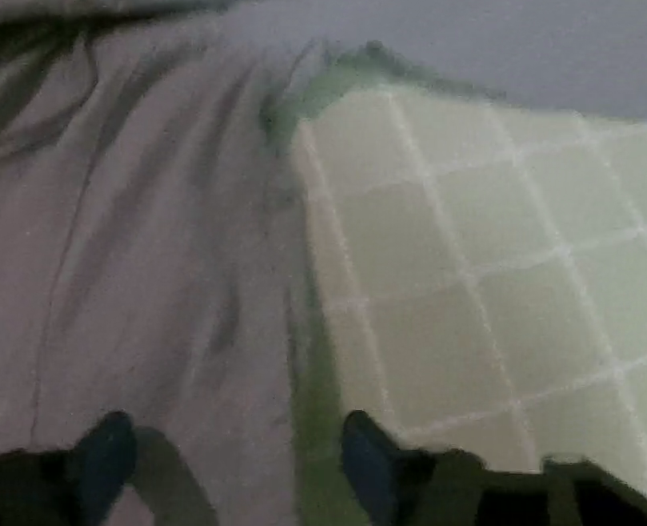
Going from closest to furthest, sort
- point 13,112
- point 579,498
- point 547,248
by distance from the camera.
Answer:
point 579,498 → point 547,248 → point 13,112

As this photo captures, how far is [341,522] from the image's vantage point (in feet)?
0.497

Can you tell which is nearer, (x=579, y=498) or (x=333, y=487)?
(x=579, y=498)

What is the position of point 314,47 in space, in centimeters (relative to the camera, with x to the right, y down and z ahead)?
(-0.2, -9.8, 26.1)

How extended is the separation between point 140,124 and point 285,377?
0.418 ft

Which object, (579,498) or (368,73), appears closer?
(579,498)

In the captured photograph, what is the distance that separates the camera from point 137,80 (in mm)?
246

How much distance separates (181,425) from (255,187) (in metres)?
0.091

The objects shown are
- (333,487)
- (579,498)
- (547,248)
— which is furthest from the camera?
(547,248)

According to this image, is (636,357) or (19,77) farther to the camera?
(19,77)

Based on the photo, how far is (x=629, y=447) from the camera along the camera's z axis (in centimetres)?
15.6

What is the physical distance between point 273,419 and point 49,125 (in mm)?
160

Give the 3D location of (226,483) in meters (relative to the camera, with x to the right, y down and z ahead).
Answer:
(-0.026, 0.061, 0.157)

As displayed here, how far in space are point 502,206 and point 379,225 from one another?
46mm

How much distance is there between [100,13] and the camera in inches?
10.70

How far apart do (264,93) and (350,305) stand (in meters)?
0.106

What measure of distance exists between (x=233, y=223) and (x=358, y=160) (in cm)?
5.3

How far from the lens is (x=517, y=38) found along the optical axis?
26.0cm

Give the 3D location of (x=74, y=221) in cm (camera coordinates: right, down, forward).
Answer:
(-9.2, -1.6, 20.8)

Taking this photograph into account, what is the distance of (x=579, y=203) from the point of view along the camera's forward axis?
0.673 feet

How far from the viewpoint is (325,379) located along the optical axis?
0.573ft

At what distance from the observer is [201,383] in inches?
6.82

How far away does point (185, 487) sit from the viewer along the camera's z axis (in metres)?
0.156
